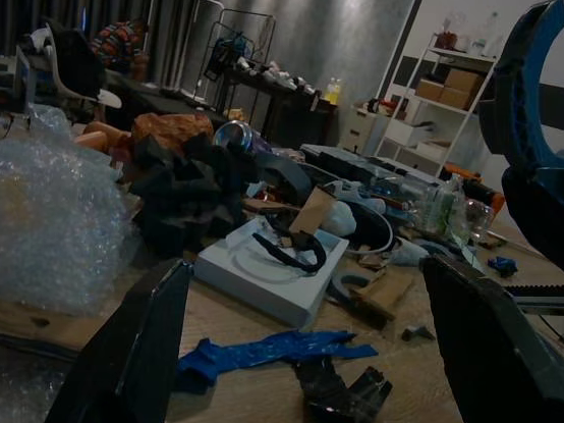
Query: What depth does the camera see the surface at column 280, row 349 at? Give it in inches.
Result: Roughly 11.6 inches.
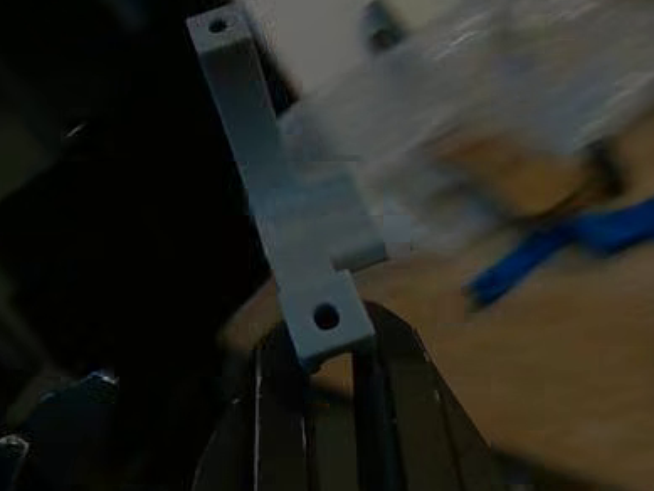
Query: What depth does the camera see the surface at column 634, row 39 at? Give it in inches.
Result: Roughly 15.4 inches.
